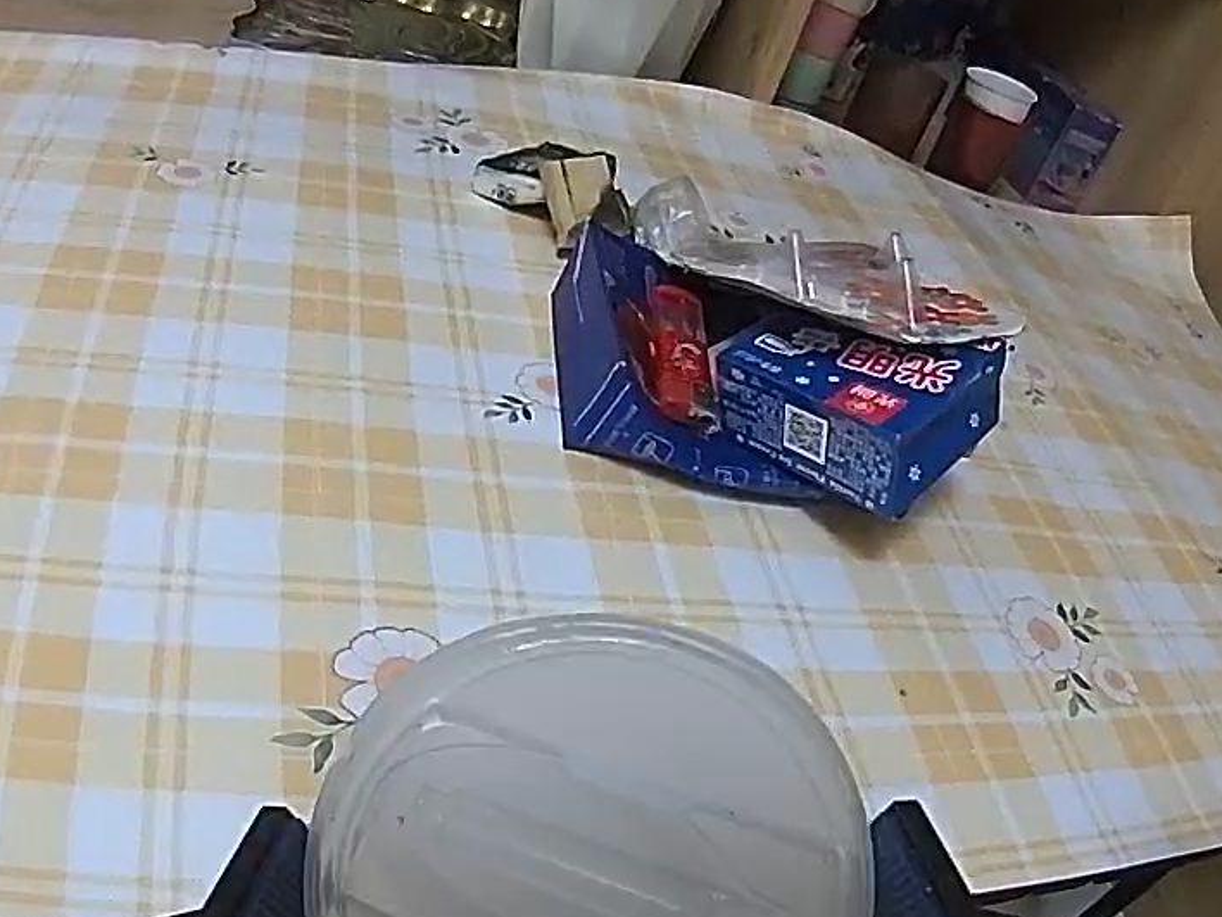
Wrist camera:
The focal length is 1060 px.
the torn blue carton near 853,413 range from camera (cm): 36.1
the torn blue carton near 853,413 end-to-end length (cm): 10.6
